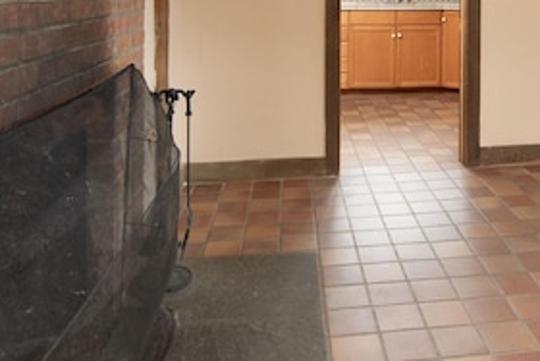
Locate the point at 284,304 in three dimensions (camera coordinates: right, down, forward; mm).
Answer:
(56, 405, 2464)

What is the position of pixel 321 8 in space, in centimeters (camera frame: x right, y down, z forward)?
(29, -99, 404)

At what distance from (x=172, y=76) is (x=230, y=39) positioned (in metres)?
0.39

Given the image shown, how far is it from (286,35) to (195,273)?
5.87 feet

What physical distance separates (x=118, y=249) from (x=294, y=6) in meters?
2.74

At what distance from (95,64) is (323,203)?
174 centimetres

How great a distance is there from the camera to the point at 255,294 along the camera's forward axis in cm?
256

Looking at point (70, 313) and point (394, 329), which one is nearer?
point (70, 313)

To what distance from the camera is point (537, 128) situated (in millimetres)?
4293

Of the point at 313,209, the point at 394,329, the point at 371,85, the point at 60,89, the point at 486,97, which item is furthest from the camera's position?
the point at 371,85

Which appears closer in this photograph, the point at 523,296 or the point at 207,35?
the point at 523,296

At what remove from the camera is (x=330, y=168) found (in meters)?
4.19

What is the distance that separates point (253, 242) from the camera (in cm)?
312

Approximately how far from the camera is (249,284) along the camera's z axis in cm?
264

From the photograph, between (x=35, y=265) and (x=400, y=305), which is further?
(x=400, y=305)

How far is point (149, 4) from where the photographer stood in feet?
10.7

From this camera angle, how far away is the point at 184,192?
3952 millimetres

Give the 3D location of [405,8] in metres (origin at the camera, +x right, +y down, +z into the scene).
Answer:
(1.42, -1.81, 7.30)

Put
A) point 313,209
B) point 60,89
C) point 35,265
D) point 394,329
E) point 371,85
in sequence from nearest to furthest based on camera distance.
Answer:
point 35,265
point 60,89
point 394,329
point 313,209
point 371,85

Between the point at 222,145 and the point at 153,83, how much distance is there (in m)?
0.82

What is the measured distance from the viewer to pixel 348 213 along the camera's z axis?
3.48 m

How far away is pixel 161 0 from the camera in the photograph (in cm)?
347

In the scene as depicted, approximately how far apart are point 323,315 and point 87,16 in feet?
3.84
